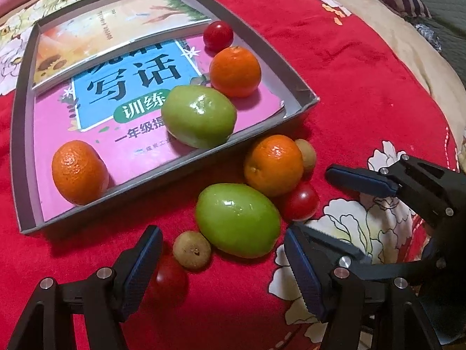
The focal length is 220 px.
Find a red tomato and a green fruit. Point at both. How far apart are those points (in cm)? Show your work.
Red tomato: pixel (218, 35), depth ≈ 17.6 cm
Green fruit: pixel (199, 116), depth ≈ 12.3 cm
Gap in the image plane ≈ 9.7 cm
Depth gap = 17.6 − 12.3 = 5.3 cm
Distance = √(gap in the image plane² + depth gap²) = √(9.7² + 5.3²) = 11.1 cm
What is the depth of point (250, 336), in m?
0.114
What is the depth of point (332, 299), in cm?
6.3
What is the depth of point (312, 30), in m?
0.241
